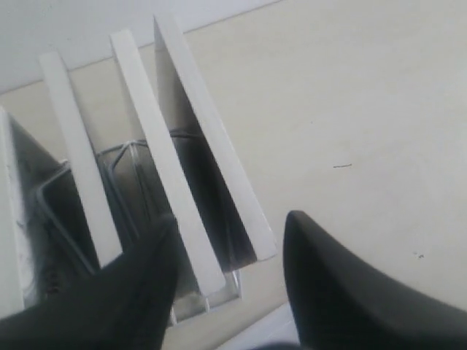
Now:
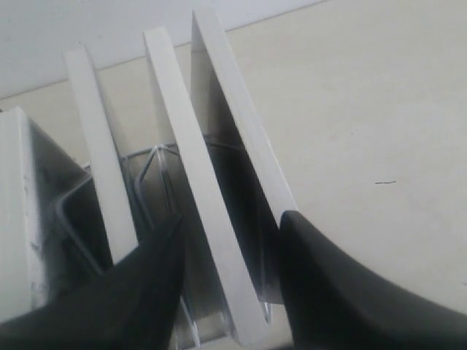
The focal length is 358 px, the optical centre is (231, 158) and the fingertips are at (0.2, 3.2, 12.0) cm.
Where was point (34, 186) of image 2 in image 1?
[16, 174]
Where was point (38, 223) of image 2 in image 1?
[21, 205]
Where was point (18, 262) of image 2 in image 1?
[6, 239]
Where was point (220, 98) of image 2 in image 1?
[183, 96]
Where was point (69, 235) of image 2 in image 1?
[50, 218]
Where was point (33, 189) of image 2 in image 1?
[16, 176]
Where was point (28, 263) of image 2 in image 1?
[15, 238]
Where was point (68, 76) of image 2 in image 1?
[44, 78]
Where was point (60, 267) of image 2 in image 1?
[43, 245]
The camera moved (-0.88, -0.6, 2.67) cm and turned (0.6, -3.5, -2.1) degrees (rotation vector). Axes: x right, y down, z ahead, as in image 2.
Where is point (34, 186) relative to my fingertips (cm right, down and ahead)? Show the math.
Same point in image 1: (16, 174)
Lens distortion: small
With the camera's turn undone = (16, 174) rotated by (-0.6, 3.5, 2.1) degrees = (44, 170)
Shift in y = 170 - 186 = -16 px
Pixels from centre = 170 - 158 = 12 px
Depth = (focal length * move down - pixels from centre * move ahead) / shift = (358 * (-0.6) - 12 * 2.67) / (-16) = (-214.8 - 32.04) / (-16) = -246.84 / (-16) = 15.4 cm
Right of the camera = (x - centre x) * depth / focal length = (34 - 231) * 15.4 / 358 = -8.5 cm
Down from the camera = (y - centre y) * depth / focal length = (186 - 158) * 15.4 / 358 = 1.2 cm
From the fingertips = (right, down, depth) - fingertips = (-8.5, 1.2, 15.4) - (0.2, 3.2, 12.0) = (-8.7, -2.0, 3.4) cm
Between the fingers? no
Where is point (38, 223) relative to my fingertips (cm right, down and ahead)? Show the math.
Same point in image 1: (21, 205)
Lens distortion: small
With the camera's turn undone = (21, 205) rotated by (-0.6, 3.5, 2.1) degrees = (48, 200)
Shift in y = 200 - 223 = -23 px
Pixels from centre = 200 - 158 = 42 px
Depth = (focal length * move down - pixels from centre * move ahead) / shift = (358 * (-0.6) - 42 * 2.67) / (-23) = (-214.8 - 112.14) / (-23) = -326.94 / (-23) = 14.2 cm
Right of the camera = (x - centre x) * depth / focal length = (38 - 231) * 14.2 / 358 = -7.7 cm
Down from the camera = (y - centre y) * depth / focal length = (223 - 158) * 14.2 / 358 = 2.6 cm
From the fingertips = (right, down, depth) - fingertips = (-7.7, 2.6, 14.2) - (0.2, 3.2, 12.0) = (-7.9, -0.6, 2.2) cm
Between the fingers? no
